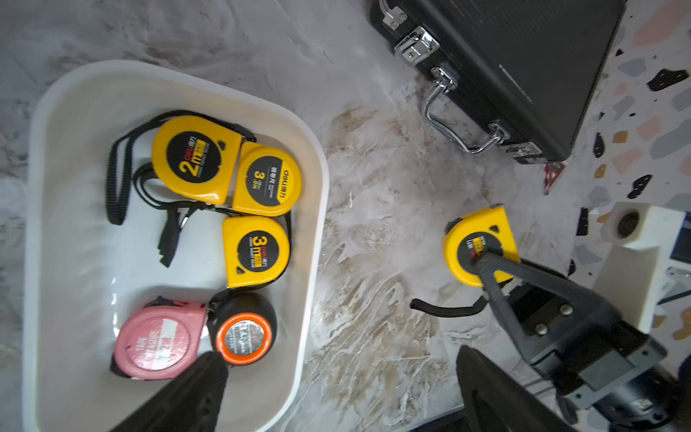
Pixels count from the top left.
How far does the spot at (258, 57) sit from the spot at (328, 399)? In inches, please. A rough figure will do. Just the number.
14
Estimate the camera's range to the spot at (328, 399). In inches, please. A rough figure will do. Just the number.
12
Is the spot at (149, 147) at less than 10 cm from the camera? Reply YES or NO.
NO
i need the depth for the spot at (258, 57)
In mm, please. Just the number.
213
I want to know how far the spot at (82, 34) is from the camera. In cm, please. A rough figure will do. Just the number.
17
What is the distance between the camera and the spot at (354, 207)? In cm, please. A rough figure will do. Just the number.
27
